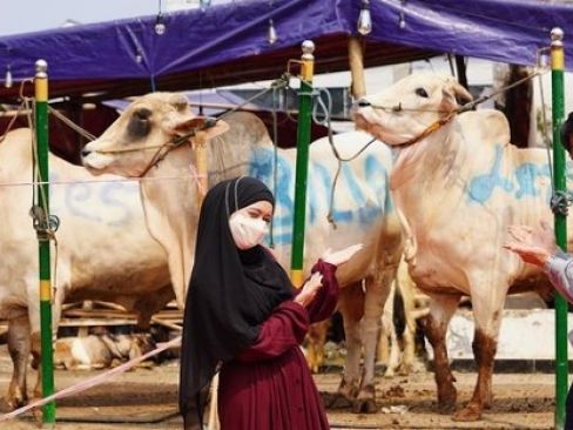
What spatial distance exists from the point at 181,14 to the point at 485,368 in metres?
3.44

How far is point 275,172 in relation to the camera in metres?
11.1

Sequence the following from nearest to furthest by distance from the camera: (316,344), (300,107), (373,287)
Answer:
(300,107)
(373,287)
(316,344)

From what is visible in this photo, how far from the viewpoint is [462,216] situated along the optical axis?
1101 cm

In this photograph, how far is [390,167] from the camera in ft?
38.5

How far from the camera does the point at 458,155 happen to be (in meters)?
11.2

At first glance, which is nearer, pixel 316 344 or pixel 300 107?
pixel 300 107

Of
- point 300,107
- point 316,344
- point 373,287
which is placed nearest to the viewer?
point 300,107

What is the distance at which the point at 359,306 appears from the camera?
12260mm

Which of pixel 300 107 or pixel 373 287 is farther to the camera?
pixel 373 287

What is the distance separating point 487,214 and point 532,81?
187 inches

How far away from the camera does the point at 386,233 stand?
11776 millimetres

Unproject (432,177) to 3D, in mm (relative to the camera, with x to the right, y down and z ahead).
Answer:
(980, -248, 11137)

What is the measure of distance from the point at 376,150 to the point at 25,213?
2.66m

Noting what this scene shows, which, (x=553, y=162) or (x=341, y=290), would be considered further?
(x=341, y=290)

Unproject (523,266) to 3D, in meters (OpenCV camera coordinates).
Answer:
(1.57, 0.34, 11.03)

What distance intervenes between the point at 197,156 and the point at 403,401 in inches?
105

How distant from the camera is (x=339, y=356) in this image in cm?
1660

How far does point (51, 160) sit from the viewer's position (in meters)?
12.9

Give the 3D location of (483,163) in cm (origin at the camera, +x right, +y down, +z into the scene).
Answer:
(133, -34, 1122)

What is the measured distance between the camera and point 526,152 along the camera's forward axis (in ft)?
37.6

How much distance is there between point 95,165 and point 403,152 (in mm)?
2047

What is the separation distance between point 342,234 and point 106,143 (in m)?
1.74
